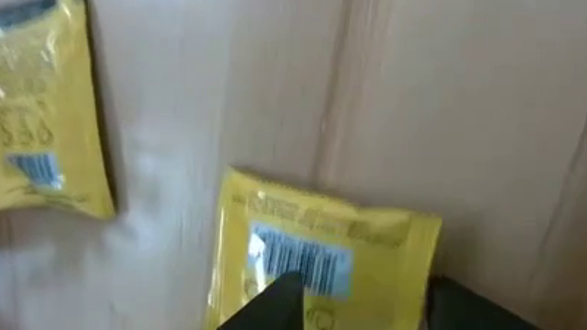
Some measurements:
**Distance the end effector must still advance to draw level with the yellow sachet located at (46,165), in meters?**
0.066m.

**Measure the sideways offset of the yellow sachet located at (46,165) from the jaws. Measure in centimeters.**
Left 11.0cm.

